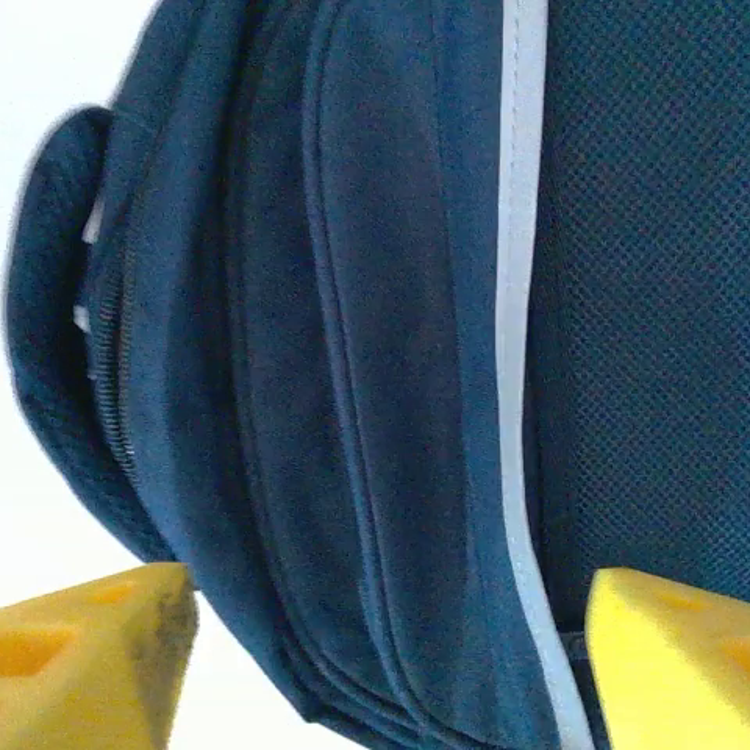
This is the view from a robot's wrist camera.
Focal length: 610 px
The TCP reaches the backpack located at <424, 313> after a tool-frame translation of 0.8 cm right, 1.8 cm up and 7.3 cm forward.
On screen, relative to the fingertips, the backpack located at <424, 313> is higher.
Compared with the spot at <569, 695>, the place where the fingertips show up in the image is higher.
